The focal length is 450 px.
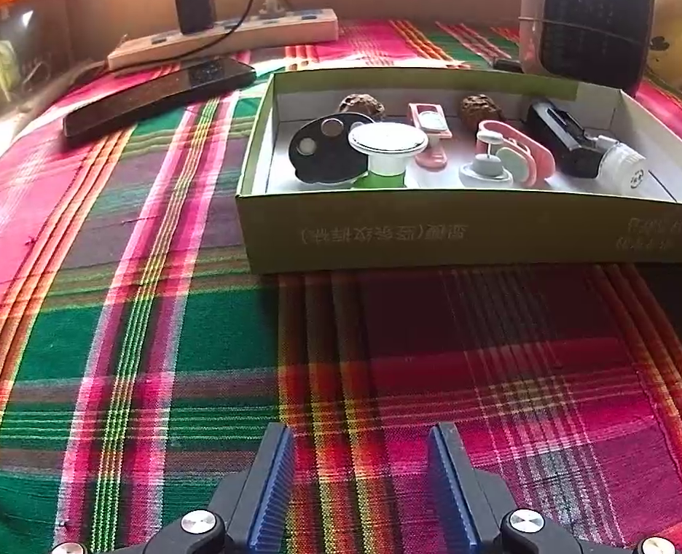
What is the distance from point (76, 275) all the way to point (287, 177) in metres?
0.11

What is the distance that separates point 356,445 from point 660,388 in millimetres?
112

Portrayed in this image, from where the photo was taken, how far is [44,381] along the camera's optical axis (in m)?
0.14

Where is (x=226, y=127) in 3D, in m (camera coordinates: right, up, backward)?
(-0.074, 0.097, -0.274)

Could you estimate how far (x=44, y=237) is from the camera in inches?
8.14

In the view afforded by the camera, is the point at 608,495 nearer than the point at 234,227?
Yes

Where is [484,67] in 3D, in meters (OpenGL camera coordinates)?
(0.129, 0.195, -0.366)

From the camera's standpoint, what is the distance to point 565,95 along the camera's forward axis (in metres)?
0.26

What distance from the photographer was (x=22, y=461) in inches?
4.61

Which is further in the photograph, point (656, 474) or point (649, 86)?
point (649, 86)

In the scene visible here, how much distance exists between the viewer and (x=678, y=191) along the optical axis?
20.8 cm

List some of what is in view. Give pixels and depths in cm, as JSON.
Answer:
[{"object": "charger", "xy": [194, 4], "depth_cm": 40.4}, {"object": "dark remote", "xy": [157, 97], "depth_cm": 30.8}, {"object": "small heater", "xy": [590, 20], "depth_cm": 28.0}, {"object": "white round cap", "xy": [626, 170], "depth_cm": 19.6}, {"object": "black disc", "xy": [320, 148], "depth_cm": 21.1}]

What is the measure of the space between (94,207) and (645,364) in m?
0.28

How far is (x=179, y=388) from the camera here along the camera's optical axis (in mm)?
139

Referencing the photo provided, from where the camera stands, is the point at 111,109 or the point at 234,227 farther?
the point at 111,109

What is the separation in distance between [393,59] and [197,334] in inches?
12.91

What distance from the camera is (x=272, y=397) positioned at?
0.14 meters

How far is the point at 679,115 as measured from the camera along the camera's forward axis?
1.109 feet
